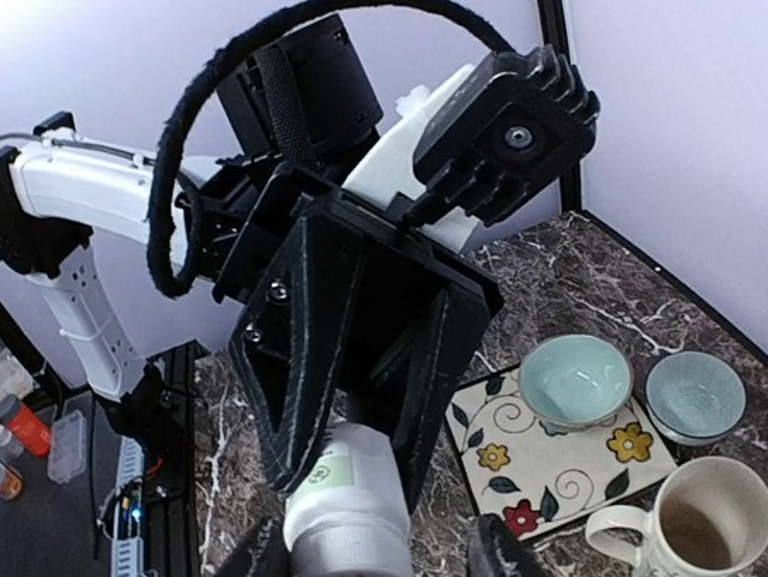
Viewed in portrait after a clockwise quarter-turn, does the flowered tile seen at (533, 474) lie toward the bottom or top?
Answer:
Bottom.
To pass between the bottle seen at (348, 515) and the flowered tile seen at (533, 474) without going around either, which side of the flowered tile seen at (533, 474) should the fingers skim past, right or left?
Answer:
Left.
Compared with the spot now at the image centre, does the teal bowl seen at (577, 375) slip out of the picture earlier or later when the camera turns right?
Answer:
Later.
